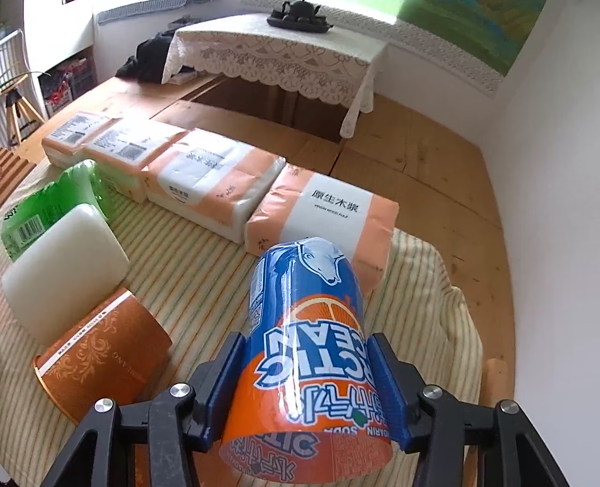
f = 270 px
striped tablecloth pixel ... (198,280)
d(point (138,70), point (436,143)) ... 1551 mm
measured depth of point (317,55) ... 685 mm
